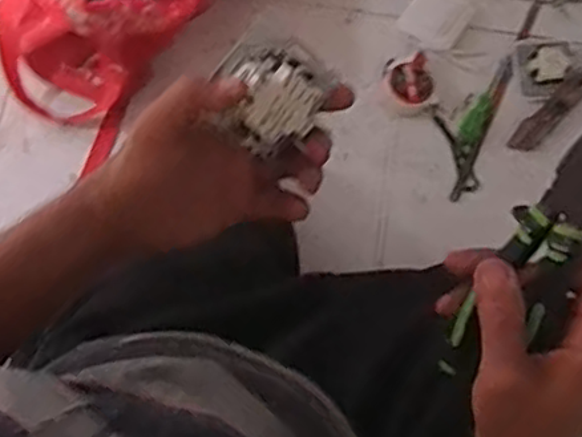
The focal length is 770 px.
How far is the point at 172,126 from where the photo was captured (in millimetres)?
427

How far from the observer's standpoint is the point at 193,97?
16.43 inches

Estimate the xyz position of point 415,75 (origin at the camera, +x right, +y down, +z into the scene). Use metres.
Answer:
(0.154, -0.178, 0.948)

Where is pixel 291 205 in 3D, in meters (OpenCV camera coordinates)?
(0.000, -0.009, 0.498)

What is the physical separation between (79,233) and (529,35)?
28.45 inches

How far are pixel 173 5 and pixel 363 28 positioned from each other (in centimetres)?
27.0

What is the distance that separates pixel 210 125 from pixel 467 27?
629 mm

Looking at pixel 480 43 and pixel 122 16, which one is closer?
pixel 122 16

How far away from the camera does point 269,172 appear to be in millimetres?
491

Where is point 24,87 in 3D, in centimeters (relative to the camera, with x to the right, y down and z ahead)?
(-33.6, -16.6, 96.7)

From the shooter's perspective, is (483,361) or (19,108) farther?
(19,108)

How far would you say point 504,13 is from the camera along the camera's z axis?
1.00 meters

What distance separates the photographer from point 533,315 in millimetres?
399

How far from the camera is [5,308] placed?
0.46 m

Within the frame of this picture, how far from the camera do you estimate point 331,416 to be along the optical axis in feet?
1.60

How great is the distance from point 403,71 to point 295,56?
0.53 m

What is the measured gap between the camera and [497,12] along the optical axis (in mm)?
1002

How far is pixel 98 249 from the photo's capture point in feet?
1.53

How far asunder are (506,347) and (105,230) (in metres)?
0.24

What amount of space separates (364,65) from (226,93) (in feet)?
1.87

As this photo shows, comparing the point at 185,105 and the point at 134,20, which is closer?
the point at 185,105

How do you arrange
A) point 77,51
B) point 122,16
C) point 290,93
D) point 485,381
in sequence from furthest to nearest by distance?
point 77,51, point 122,16, point 290,93, point 485,381

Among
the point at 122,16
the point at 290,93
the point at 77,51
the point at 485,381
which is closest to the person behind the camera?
the point at 485,381
